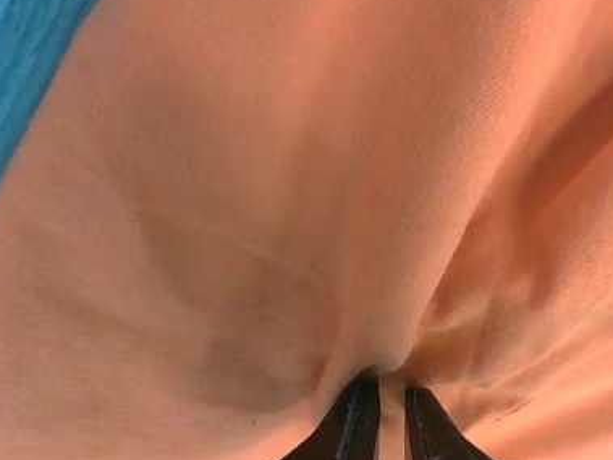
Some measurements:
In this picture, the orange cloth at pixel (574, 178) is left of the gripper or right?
Hmm, right.
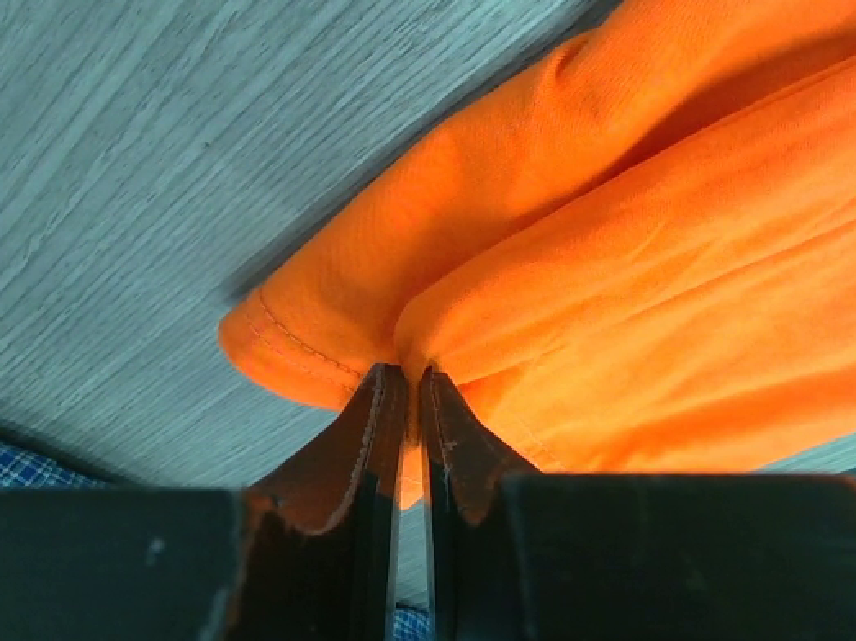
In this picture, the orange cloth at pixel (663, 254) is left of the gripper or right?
Hmm, right.
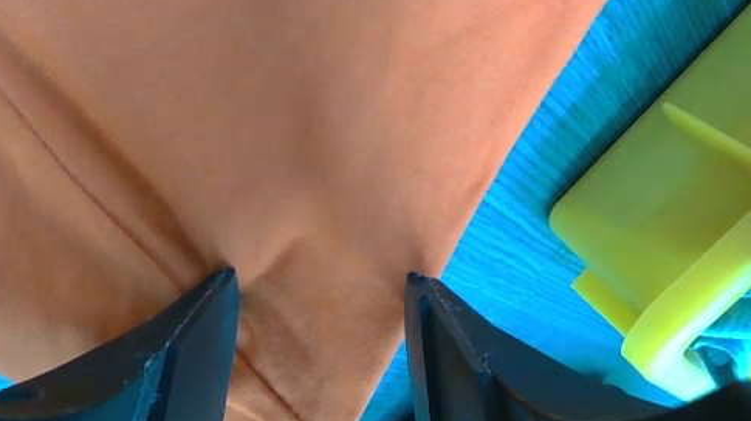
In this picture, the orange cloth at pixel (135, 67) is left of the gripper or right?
Hmm, left.
